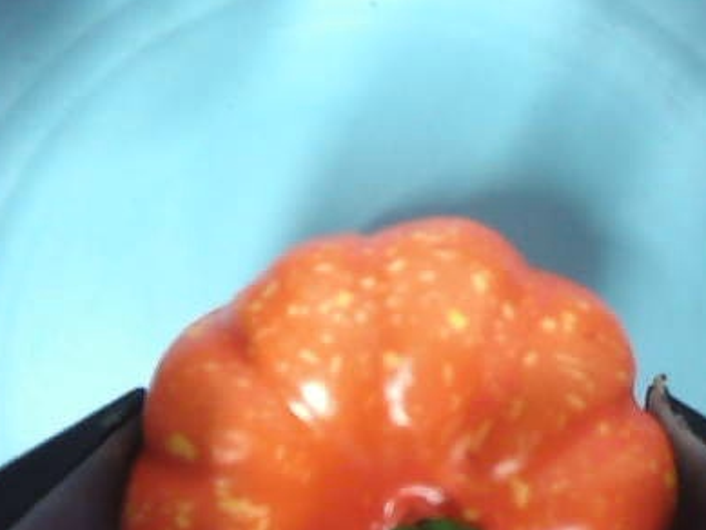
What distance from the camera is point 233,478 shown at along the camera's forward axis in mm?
99

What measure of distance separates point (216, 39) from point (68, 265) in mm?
55

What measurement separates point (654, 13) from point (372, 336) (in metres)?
0.088

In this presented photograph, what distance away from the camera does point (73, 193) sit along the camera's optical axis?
16.9cm

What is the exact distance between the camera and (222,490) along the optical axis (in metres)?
0.099

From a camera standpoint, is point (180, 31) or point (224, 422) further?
point (180, 31)

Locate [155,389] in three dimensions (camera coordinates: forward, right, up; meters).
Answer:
(0.111, -0.026, -0.017)

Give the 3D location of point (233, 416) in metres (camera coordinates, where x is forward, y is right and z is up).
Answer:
(0.101, -0.015, -0.019)

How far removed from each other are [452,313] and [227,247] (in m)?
0.075

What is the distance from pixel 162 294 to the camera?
16.9 centimetres

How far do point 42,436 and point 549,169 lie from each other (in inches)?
4.54

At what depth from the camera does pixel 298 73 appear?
0.542 feet

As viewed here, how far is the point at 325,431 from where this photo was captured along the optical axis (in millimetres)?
101

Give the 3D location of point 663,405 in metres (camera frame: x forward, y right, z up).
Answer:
(0.123, 0.047, -0.021)

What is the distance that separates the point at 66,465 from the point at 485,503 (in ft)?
0.169

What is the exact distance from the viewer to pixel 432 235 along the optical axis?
114 mm

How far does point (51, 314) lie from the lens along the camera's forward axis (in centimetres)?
17.1

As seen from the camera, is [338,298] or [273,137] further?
[273,137]

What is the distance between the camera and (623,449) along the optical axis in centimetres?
10.4

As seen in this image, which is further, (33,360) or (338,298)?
(33,360)

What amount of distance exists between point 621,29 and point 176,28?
8.5 centimetres
